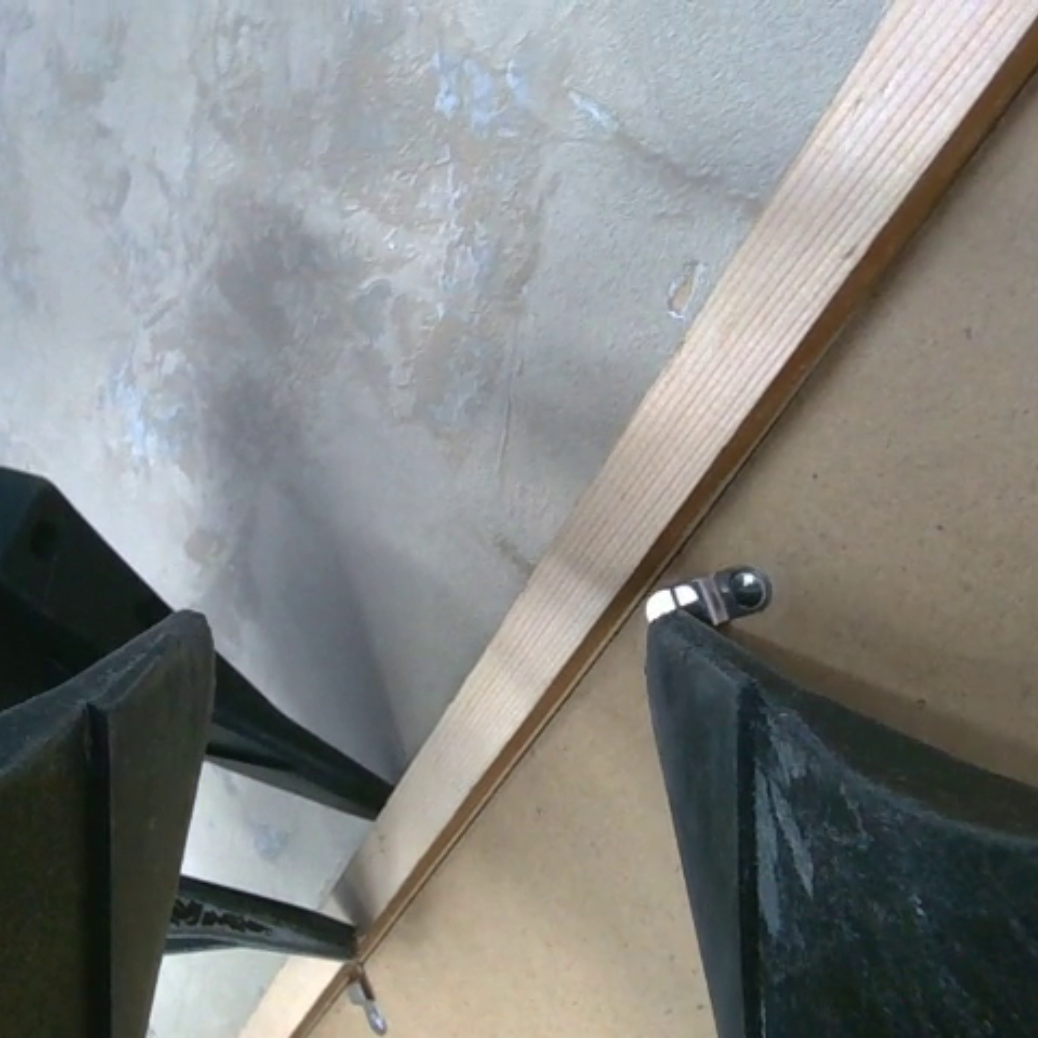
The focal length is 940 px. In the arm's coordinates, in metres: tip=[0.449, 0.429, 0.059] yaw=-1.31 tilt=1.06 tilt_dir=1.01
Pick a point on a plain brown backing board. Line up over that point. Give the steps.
Plain brown backing board: at (1032, 502)
Going straight down, the gripper lands at: (546, 602)
Gap right in the image ≈ 0.071 m
Gap up in the image ≈ 0.025 m
Image right, in the arm's axes = (cos(yaw), sin(yaw)) = (cos(-1.31), sin(-1.31)) = (0.258, -0.966)
Image up, in the arm's axes = (-sin(yaw), cos(yaw)) = (0.966, 0.258)
Move = gap right × image right + gap up × image up = 0.071 × (0.258, -0.966) + 0.025 × (0.966, 0.258) = (0.042, -0.062) m
Target = tip + move = (0.449, 0.429) + (0.042, -0.062) = (0.491, 0.367) m
Distance to move = √(0.042² + (-0.062)²) = 0.075 m
Lined up already (within 0.02 m)? 0.075 ≥ 0.02, so no
